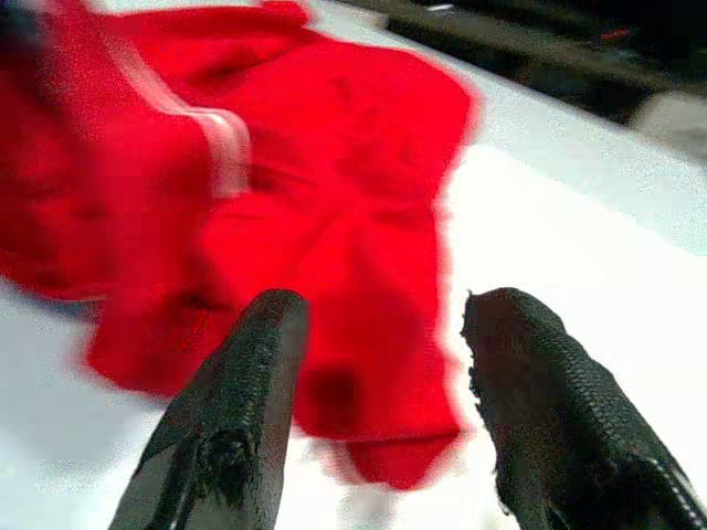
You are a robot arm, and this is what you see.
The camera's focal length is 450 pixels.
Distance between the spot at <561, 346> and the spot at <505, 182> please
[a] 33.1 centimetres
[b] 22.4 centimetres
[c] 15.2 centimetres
a
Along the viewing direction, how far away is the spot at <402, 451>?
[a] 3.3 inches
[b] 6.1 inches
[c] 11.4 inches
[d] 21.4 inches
b
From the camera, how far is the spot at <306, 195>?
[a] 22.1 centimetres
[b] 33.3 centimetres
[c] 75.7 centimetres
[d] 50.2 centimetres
a
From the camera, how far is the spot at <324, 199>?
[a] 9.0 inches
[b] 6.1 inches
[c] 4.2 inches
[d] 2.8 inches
a
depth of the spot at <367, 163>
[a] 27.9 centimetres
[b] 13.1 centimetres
a
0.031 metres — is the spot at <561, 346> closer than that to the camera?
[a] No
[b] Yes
a
